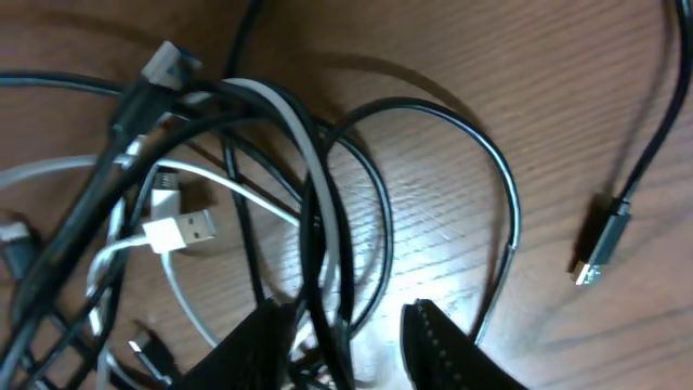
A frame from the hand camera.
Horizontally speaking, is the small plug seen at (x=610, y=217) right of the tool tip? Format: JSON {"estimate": true}
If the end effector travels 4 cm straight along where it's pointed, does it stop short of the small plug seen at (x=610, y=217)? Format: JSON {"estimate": true}
